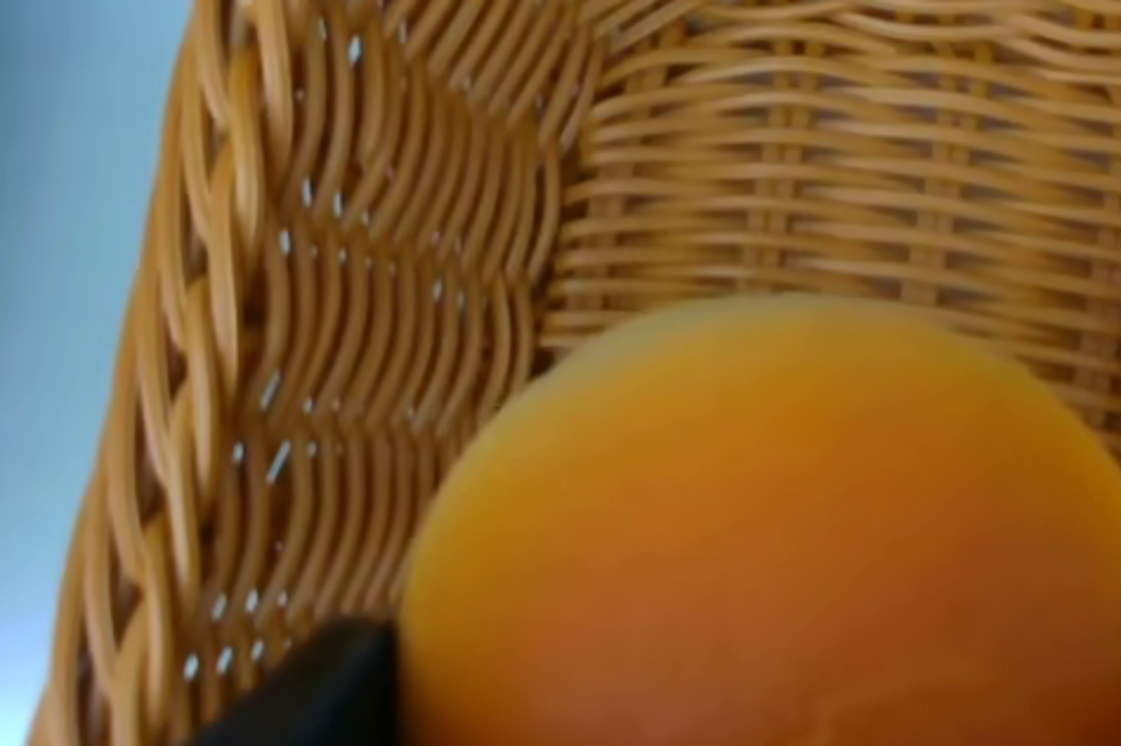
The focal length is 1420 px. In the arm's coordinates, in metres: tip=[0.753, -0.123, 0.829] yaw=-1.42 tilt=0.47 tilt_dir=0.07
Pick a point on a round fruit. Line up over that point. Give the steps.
Round fruit: at (874, 596)
Spot straight below the gripper: (799, 688)
Gap right in the picture ≈ 0.004 m
Gap up in the picture ≈ 0.009 m
Picture right, in the arm's axes = (cos(yaw), sin(yaw)) = (cos(-1.42), sin(-1.42)) = (0.150, -0.989)
Picture up, in the arm's axes = (-sin(yaw), cos(yaw)) = (0.989, 0.150)
Move = gap right * picture right + gap up * picture up = 0.004 * (0.150, -0.989) + 0.009 * (0.989, 0.150) = (0.010, -0.003) m
Target = tip + move = (0.753, -0.123) + (0.010, -0.003) = (0.763, -0.126) m
Distance to move = sqrt(0.010^2 + (-0.003)^2) = 0.010 m
Lined up already (within 0.02 m)? 0.010 < 0.02, so yes
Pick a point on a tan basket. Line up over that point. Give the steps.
Tan basket: at (978, 34)
Spot straight below the gripper: (799, 688)
Gap right in the picture ≈ 0.043 m
Gap up in the picture ≈ 0.092 m
Picture right, in the arm's axes = (cos(yaw), sin(yaw)) = (cos(-1.42), sin(-1.42)) = (0.150, -0.989)
Picture up, in the arm's axes = (-sin(yaw), cos(yaw)) = (0.989, 0.150)
Move = gap right * picture right + gap up * picture up = 0.043 * (0.150, -0.989) + 0.092 * (0.989, 0.150) = (0.097, -0.029) m
Target = tip + move = (0.753, -0.123) + (0.097, -0.029) = (0.850, -0.152) m
Distance to move = sqrt(0.097^2 + (-0.029)^2) = 0.101 m
Lined up already (within 0.02 m)? 0.101 >= 0.02, so no
